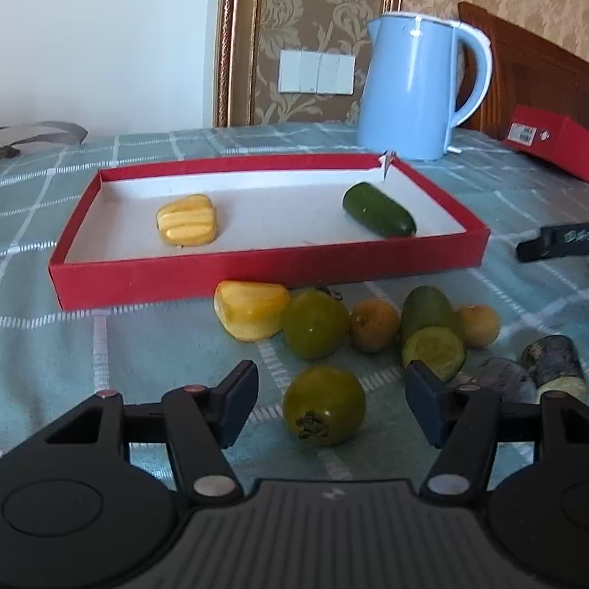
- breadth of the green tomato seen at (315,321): 3.5 centimeters
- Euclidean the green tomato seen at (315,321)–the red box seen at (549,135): 68.0 centimeters
